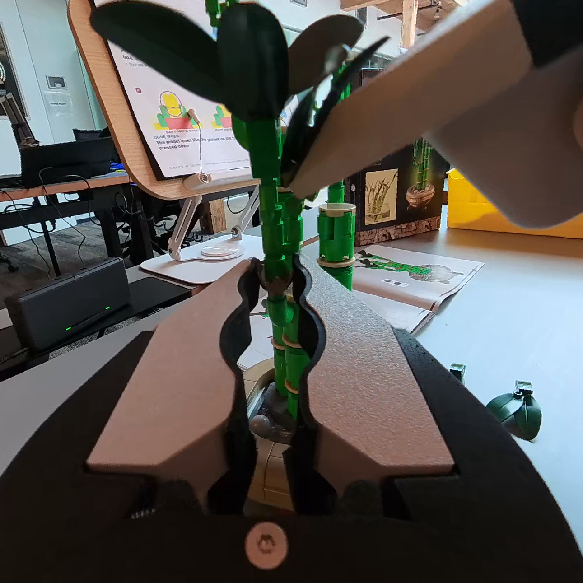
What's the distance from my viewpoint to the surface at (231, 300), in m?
0.106 m
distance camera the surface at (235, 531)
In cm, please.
5.1 cm
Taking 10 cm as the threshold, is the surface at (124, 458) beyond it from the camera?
nope
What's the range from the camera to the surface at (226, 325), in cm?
9.6 cm
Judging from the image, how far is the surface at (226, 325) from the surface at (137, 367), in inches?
1.0 in
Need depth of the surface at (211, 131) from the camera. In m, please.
0.466 m
